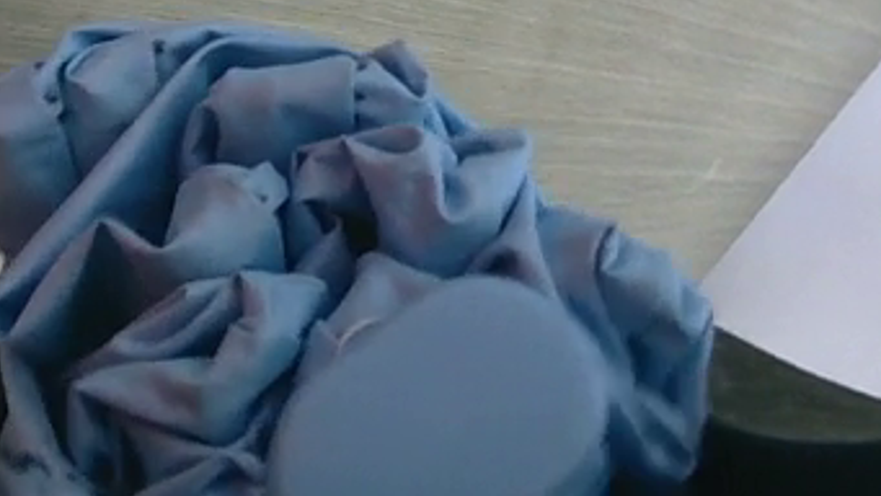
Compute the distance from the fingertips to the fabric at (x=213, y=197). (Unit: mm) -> 59 mm
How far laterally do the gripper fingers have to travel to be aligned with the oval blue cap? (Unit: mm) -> 10 mm to the right
